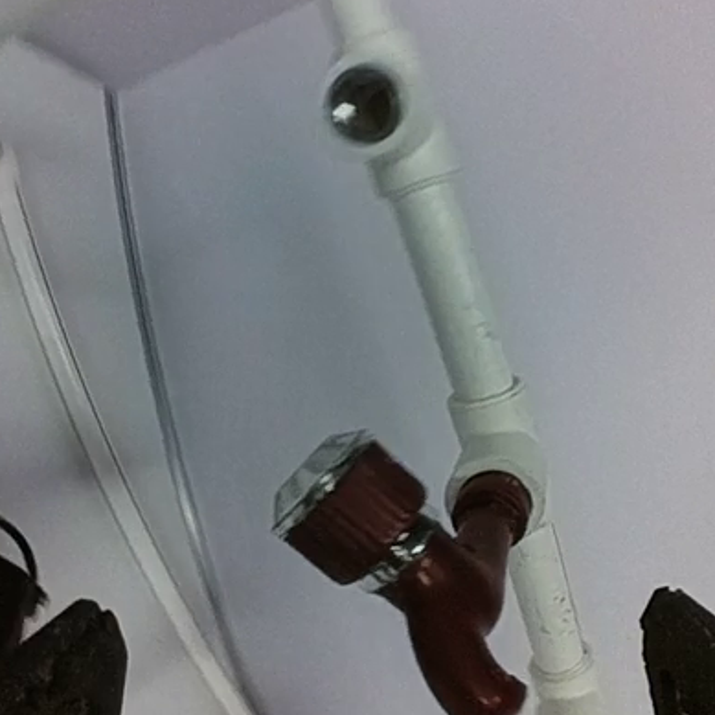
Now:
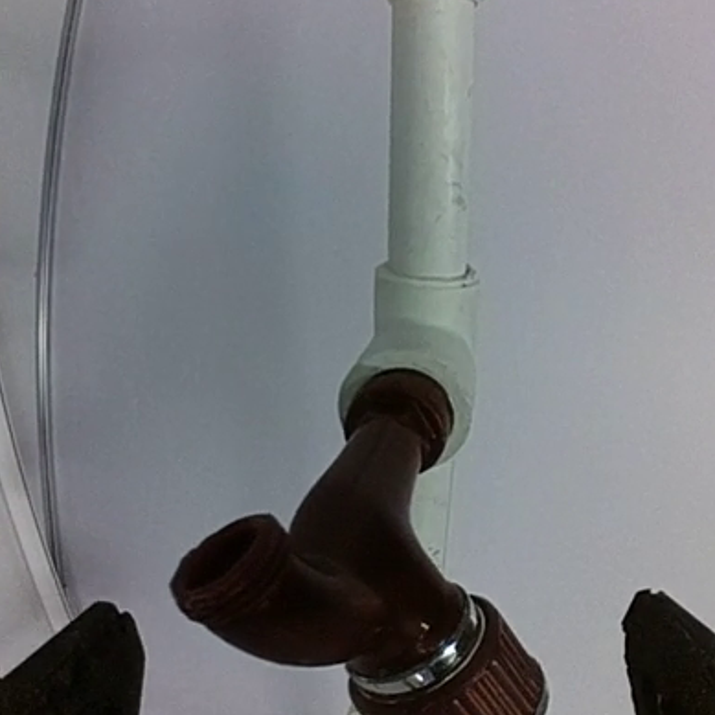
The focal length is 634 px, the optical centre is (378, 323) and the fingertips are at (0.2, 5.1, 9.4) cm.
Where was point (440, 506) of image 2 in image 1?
[553, 561]
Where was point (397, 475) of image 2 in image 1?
[494, 552]
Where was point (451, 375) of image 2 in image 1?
[519, 466]
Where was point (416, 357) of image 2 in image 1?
[490, 461]
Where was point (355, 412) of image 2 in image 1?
[458, 513]
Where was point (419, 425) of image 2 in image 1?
[504, 510]
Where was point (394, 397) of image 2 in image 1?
[480, 496]
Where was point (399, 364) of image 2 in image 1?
[479, 470]
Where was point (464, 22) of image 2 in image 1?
[449, 200]
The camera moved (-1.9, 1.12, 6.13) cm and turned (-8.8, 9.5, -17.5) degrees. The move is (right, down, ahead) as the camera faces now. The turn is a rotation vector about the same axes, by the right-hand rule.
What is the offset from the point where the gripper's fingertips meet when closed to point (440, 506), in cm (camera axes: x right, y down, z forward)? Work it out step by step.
In image 1: (553, 561)
Lens distortion: too large to triangulate
Depth by eye ≈ 23.1 cm
Right of the camera ≈ 2.3 cm
Down from the camera ≈ 6.9 cm
Offset = (right, down, depth) - fingertips = (2.3, 6.9, 23.1) - (0.2, 5.1, 9.4) = (2.1, 1.8, 13.7) cm
Would the fingertips close on that exact spot? no
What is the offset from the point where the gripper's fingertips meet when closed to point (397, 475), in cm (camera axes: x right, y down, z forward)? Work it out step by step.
In image 1: (494, 552)
Lens distortion: large, but it mostly cancels out here
Corrected for the turn = (494, 552) rotated by (8.8, -9.5, 17.5) degrees = (331, 454)
Disparity in x = 331 - 397 = -66 px
Pixels from centre = 331 - 378 = -47 px
Depth = (focal length · move right - pixels from centre · move ahead) / disparity = (634 · (-1.9) - (-47) · 6.13) / (-66) = (-1204.6 - (-288.11)) / (-66) = -916.49 / (-66) = 13.9 cm
Right of the camera = (x - centre x) · depth / focal length = (397 - 378) · 13.9 / 634 = 0.4 cm
Down from the camera = (y - centre y) · depth / focal length = (475 - 323) · 13.9 / 634 = 3.3 cm
Offset = (right, down, depth) - fingertips = (0.4, 3.3, 13.9) - (0.2, 5.1, 9.4) = (0.2, -1.8, 4.5) cm
Would the fingertips close on that exact spot? no
